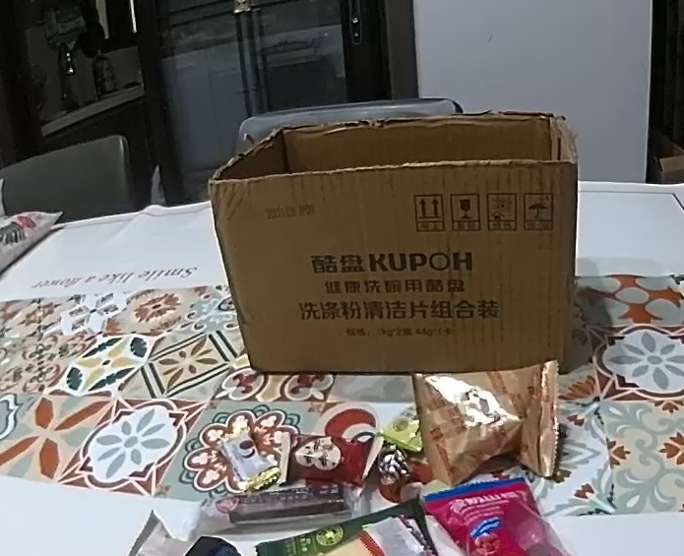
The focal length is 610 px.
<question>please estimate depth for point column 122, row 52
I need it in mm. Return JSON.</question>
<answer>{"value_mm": 3426}</answer>
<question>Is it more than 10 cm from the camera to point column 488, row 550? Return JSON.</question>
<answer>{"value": true}</answer>
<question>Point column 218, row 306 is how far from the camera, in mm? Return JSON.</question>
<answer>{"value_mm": 576}</answer>
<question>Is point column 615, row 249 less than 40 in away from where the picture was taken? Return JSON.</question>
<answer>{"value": true}</answer>
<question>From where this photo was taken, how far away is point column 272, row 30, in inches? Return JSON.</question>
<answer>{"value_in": 64.9}</answer>
